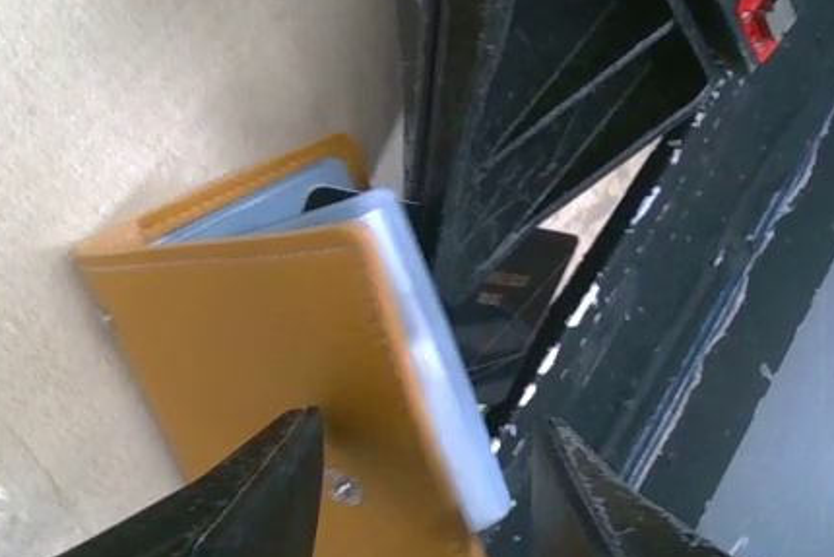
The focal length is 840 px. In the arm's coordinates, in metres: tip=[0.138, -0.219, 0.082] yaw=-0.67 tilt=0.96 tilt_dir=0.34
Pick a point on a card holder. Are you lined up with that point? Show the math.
Card holder: at (258, 332)
Where the gripper would land if it went straight down: (424, 433)
Offset right in the picture ≈ -0.019 m
Offset up in the picture ≈ 0.016 m
Picture right, in the arm's axes = (cos(yaw), sin(yaw)) = (cos(-0.67), sin(-0.67)) = (0.784, -0.621)
Picture up, in the arm's axes = (-sin(yaw), cos(yaw)) = (0.621, 0.784)
Move = offset right * picture right + offset up * picture up = -0.019 * (0.784, -0.621) + 0.016 * (0.621, 0.784) = (-0.005, 0.024) m
Goal = tip + move = (0.138, -0.219) + (-0.005, 0.024) = (0.133, -0.195) m
Length of the move = sqrt((-0.005)^2 + 0.024^2) = 0.025 m
Lined up (within 0.02 m)? 0.025 >= 0.02, so no
